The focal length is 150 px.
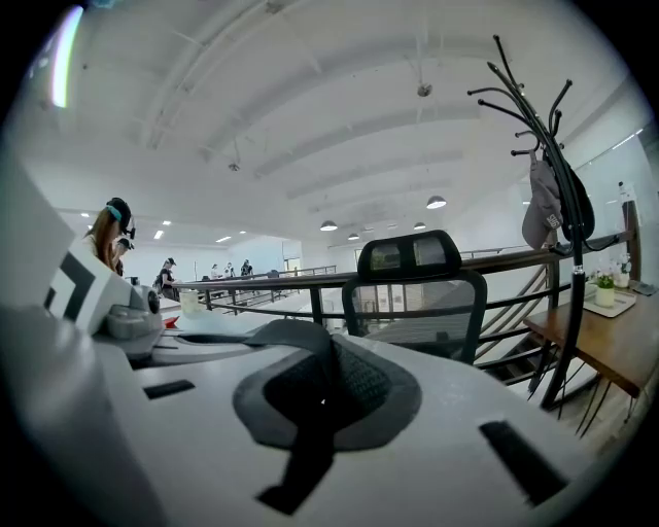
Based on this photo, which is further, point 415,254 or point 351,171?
point 351,171

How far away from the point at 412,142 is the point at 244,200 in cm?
461.0

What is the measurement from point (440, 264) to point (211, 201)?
16.576 ft

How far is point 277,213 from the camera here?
5.049 m

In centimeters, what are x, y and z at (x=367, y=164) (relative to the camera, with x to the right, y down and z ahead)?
(92.6, -238.0, 353.8)

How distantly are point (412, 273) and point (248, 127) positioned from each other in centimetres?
329.2

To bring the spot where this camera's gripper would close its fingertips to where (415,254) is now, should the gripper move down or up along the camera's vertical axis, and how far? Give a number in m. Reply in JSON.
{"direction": "up", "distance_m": 0.064}

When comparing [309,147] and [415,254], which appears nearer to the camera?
[415,254]

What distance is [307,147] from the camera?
2.949 meters

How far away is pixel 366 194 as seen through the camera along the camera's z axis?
4529 mm

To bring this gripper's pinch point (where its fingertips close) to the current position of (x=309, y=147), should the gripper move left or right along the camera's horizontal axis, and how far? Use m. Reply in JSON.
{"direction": "left", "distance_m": 0.454}

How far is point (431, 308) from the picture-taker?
47.2cm

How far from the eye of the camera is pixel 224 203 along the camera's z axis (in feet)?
12.548

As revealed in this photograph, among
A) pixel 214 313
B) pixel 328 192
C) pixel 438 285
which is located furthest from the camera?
pixel 328 192

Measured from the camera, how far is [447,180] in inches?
136.12

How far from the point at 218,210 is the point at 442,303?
5.253 m

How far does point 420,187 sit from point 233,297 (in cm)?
568.9

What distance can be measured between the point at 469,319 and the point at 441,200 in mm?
3829

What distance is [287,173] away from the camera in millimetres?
3658

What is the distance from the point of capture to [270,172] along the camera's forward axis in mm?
3455

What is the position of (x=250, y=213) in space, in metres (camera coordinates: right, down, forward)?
(-2.509, -1.392, 4.468)

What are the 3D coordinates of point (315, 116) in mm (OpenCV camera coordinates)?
(-263, -2483, 2165)

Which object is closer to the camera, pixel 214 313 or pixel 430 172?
pixel 214 313

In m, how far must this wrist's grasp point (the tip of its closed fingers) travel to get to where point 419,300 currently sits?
0.518

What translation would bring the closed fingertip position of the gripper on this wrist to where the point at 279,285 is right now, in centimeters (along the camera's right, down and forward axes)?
(-31.7, 12.4, 84.2)

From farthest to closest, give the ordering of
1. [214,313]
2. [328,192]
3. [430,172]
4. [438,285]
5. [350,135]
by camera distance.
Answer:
[328,192] → [430,172] → [350,135] → [214,313] → [438,285]

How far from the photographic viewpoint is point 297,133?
8.196 ft
